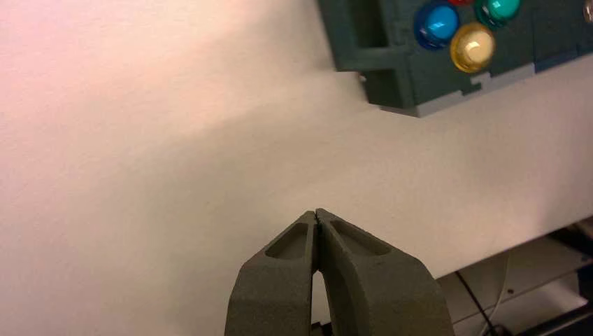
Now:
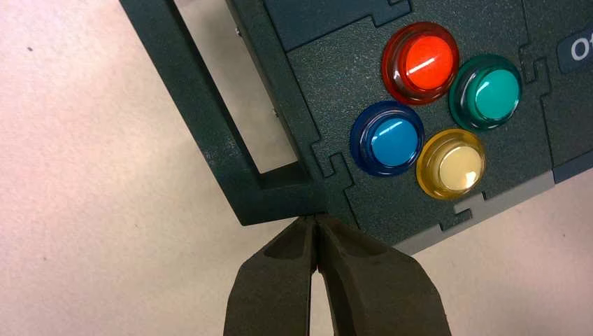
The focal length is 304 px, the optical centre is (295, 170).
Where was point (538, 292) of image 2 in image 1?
[509, 140]
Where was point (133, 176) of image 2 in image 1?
out of view
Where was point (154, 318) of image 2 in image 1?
[204, 94]
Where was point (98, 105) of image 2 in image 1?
out of view
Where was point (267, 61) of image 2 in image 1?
out of view
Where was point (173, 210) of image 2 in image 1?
out of view
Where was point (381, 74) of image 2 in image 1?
out of view
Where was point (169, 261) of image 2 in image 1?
[224, 43]
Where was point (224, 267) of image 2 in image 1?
[266, 57]
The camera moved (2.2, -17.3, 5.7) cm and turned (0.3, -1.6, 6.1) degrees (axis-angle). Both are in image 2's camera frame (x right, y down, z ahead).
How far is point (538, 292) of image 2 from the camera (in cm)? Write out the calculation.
Same point in image 1: (509, 140)
Lens distortion: small
Without the rotation = (509, 140) rotated by (-0.3, 1.6, -6.1) degrees = (517, 118)
Disparity in y = 118 - 292 = -174 px
Pixels from centre = 118 - 170 = -52 px
Depth = (focal length * move down - pixels from centre * move ahead) / disparity = (304 * (-17.3) - (-52) * 5.7) / (-174) = (-5259.2 - (-296.4)) / (-174) = -4962.8 / (-174) = 28.5 cm
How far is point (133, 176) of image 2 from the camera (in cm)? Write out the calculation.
Same point in image 1: out of view, so can't triangulate
Depth: about 20.0 cm
